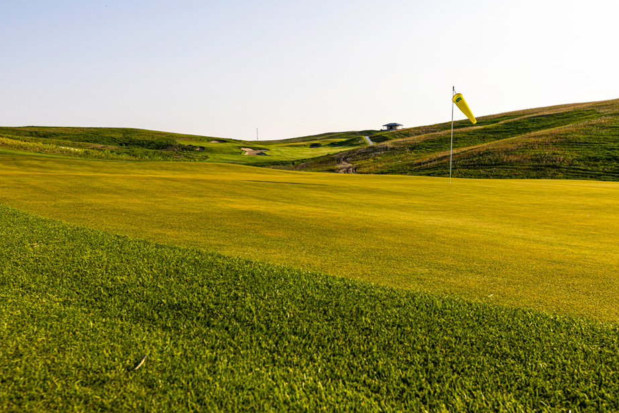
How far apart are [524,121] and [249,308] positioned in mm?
89484

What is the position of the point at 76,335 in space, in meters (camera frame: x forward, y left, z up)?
(3.39, 2.13, -1.18)

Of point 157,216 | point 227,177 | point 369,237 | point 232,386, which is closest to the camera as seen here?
point 232,386

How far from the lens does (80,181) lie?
15.1 m

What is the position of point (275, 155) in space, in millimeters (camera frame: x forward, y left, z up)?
(80054, 7331, 10959)

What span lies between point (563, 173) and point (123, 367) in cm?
4738

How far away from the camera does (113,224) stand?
7649 mm

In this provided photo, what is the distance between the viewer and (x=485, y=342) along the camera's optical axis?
352 centimetres

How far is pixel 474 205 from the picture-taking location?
13.2 metres

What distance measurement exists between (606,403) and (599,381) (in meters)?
0.27

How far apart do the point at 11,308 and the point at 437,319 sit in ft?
14.2

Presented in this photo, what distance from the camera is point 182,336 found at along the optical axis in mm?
3543

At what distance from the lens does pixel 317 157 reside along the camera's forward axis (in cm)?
7400

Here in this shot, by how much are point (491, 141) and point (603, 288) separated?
224 ft

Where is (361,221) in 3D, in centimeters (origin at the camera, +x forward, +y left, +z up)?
(916, -128, -37)

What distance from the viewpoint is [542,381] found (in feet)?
9.86

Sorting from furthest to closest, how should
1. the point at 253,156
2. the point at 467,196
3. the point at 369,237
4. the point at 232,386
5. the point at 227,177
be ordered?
the point at 253,156, the point at 227,177, the point at 467,196, the point at 369,237, the point at 232,386

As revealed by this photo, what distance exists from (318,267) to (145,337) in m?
2.52

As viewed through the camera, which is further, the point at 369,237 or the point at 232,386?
the point at 369,237

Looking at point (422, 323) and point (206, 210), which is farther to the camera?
point (206, 210)

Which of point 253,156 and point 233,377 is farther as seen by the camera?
point 253,156

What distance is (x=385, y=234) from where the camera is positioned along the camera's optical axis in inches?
301

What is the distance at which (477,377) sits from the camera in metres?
3.05
